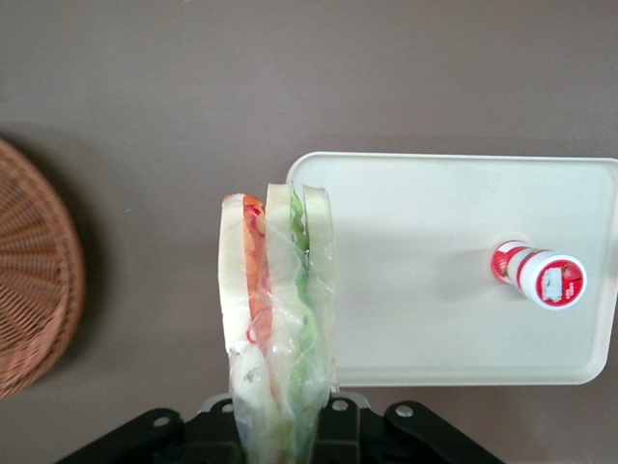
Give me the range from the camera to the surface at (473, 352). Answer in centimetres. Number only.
43.7
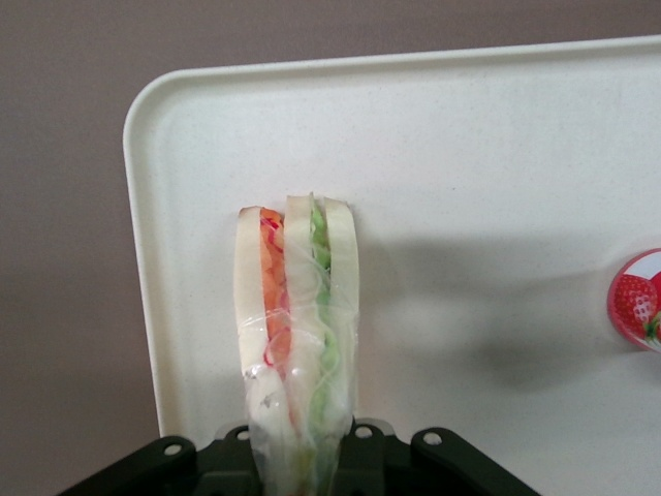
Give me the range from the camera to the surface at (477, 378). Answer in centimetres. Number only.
20.4
